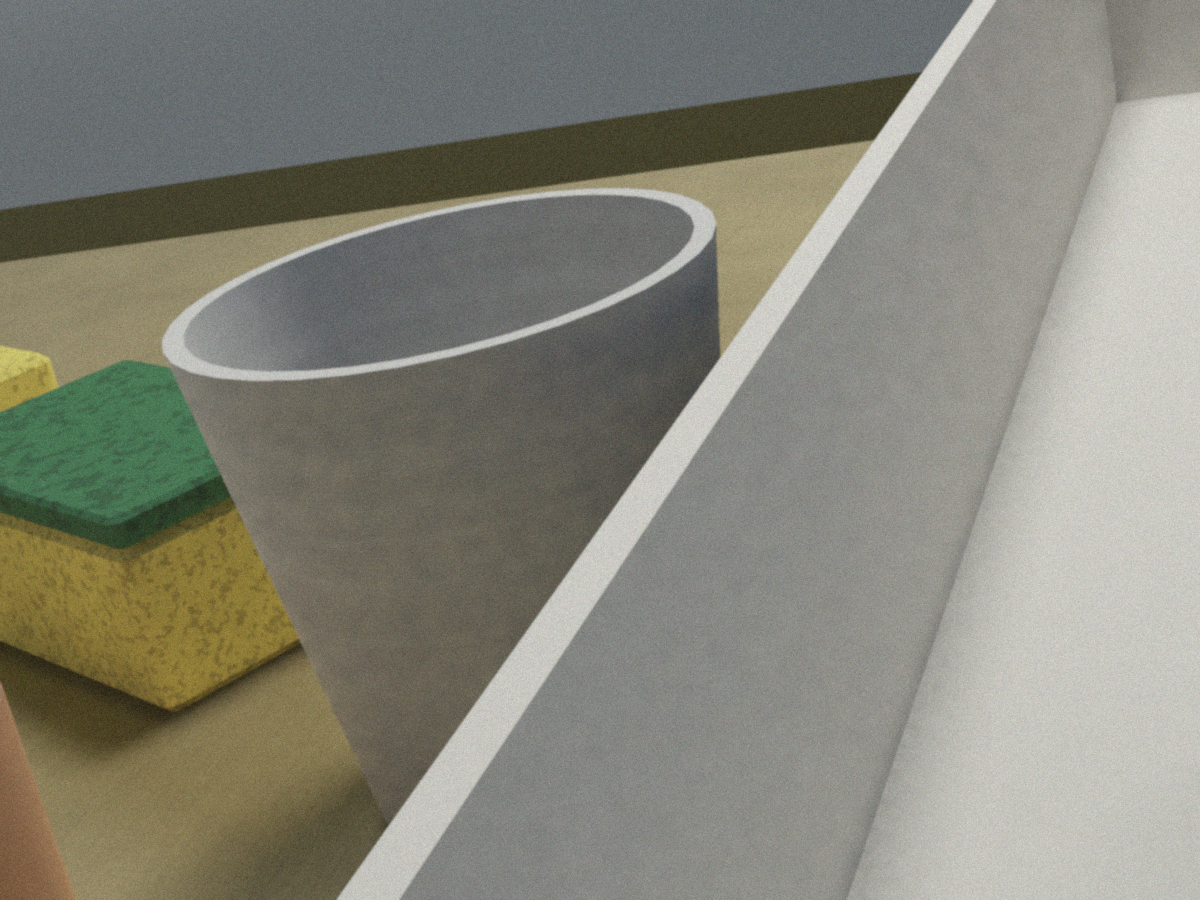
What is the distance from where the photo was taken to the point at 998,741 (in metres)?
0.28

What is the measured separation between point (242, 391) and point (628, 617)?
86 mm

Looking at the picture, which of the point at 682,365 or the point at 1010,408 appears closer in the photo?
the point at 682,365

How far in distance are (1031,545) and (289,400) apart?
0.470ft

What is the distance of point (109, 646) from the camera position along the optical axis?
0.36m

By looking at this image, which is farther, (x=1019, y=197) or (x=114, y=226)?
(x=114, y=226)

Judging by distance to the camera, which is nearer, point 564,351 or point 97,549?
point 564,351

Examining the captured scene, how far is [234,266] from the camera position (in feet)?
2.16

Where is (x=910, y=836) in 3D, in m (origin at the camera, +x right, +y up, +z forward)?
(0.041, -0.051, 0.268)

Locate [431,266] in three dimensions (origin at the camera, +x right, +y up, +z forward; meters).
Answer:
(-0.027, 0.029, 0.320)

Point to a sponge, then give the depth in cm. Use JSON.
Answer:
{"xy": [129, 542], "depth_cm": 34.3}

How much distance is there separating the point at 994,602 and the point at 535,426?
104 mm

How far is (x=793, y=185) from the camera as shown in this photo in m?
0.61

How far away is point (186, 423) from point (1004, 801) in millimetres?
180

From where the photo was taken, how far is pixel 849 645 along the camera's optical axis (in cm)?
26.7

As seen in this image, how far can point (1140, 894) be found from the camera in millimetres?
246

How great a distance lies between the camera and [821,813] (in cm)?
24.9

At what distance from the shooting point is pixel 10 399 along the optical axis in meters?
0.47
